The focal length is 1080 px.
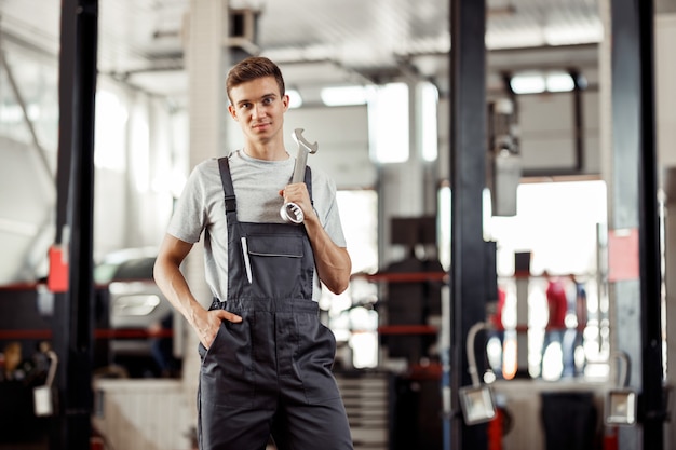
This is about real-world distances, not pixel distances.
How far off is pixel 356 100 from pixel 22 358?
6.61m

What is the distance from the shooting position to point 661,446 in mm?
4098

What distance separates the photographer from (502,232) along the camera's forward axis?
50.3ft

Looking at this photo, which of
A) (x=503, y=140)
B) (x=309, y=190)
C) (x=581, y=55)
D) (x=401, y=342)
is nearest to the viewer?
(x=309, y=190)

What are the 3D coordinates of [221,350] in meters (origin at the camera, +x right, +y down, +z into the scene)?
(-0.19, 0.20, 1.74)

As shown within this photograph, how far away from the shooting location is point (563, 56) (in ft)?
45.2

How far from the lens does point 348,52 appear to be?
13945mm

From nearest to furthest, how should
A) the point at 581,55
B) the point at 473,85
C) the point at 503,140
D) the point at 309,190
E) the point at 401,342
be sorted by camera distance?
the point at 309,190 < the point at 473,85 < the point at 503,140 < the point at 401,342 < the point at 581,55

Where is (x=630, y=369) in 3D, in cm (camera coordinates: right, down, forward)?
(110, 54, 406)

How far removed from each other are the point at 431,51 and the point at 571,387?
6095 mm

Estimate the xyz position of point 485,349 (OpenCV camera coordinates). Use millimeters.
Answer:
(570, 480, 4168)

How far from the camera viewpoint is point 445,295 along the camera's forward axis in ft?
31.7

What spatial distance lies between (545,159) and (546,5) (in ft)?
9.90

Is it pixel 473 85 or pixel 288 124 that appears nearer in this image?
pixel 288 124

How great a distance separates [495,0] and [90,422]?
324 inches

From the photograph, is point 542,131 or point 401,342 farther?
point 542,131

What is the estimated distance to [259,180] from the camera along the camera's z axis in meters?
1.75

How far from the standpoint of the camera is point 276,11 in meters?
12.0

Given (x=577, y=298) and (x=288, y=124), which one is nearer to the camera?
(x=288, y=124)

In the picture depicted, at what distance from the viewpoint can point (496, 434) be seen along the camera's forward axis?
8758 millimetres

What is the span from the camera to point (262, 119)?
1.67 m

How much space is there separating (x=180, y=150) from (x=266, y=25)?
12.2 ft

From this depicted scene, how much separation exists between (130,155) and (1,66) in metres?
3.09
